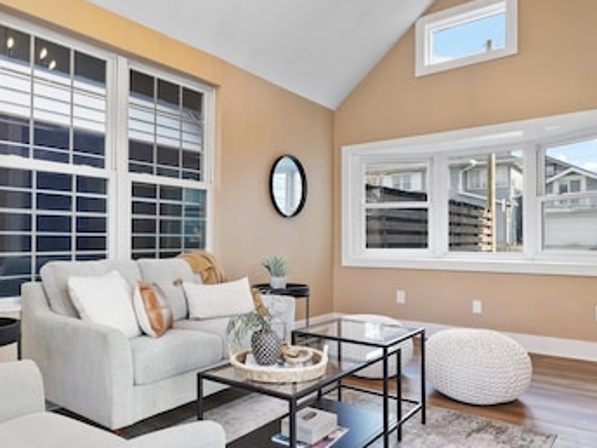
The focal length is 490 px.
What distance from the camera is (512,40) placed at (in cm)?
469

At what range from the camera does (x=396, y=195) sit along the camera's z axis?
18.4 feet

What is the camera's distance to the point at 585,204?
15.0ft

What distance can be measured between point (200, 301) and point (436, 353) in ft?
5.11

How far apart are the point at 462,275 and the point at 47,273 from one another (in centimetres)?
376

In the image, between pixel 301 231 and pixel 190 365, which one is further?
pixel 301 231

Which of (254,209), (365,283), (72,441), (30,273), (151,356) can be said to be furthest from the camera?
(365,283)

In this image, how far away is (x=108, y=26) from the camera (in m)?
3.31

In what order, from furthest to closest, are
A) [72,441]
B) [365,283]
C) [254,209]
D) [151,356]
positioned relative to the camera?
1. [365,283]
2. [254,209]
3. [151,356]
4. [72,441]

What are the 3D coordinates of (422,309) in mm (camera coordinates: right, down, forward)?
(1219, 875, 5119)

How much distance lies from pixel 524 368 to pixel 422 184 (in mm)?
2686

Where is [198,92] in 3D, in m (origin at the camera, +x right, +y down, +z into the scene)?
(-0.88, -1.13, 4.22)

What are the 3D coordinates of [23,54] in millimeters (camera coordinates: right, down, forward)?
(-1751, -1072, 2963)

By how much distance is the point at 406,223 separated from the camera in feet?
18.2

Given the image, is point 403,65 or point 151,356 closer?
point 151,356

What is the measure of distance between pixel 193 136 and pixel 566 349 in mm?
3636

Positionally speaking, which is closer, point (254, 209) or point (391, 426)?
point (391, 426)

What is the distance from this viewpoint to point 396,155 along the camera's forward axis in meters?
5.50

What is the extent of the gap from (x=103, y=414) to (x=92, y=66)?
7.77 feet

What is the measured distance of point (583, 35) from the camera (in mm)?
4391

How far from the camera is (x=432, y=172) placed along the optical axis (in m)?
5.43

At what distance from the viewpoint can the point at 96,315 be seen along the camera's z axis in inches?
100

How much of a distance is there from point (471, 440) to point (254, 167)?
115 inches
